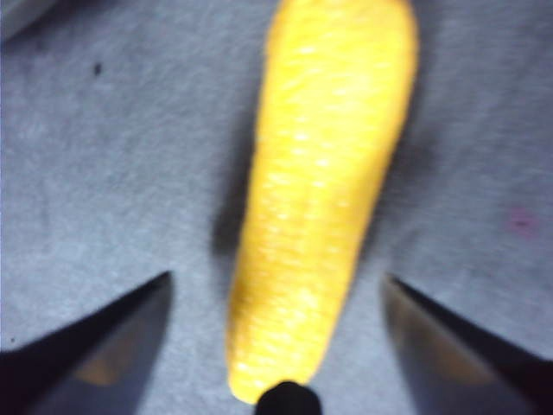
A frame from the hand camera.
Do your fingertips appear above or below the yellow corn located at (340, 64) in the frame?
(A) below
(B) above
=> A
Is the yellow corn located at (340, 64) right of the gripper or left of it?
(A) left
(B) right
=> B
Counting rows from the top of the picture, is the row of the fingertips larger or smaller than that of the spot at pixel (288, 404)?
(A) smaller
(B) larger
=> A
